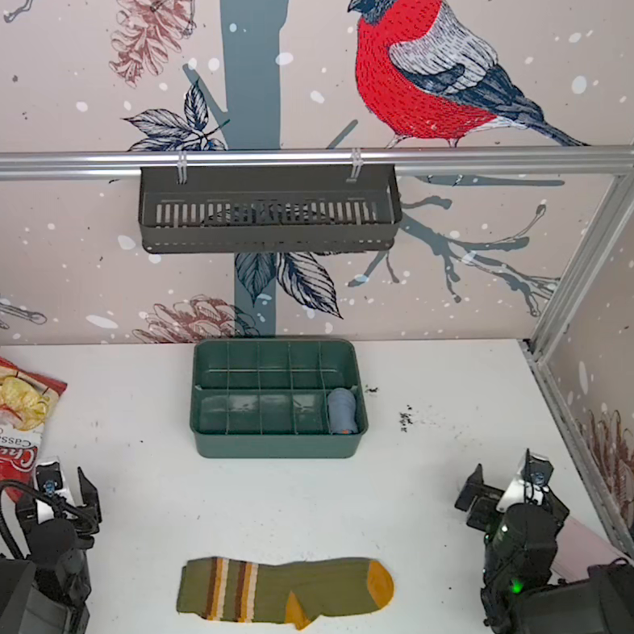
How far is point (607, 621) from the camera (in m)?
0.504
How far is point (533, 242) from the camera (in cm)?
107.9
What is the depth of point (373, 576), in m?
0.902
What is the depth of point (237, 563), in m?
0.922
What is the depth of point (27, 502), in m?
0.822
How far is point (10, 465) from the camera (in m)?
0.979
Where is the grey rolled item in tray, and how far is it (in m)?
(342, 406), 1.044 m
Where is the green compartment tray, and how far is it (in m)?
(253, 398), 1.108 m
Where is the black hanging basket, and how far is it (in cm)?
(185, 208), 95.3 cm
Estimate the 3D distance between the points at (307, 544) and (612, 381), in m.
0.660
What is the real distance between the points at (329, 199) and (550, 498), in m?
0.568
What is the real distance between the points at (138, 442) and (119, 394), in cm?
12.3
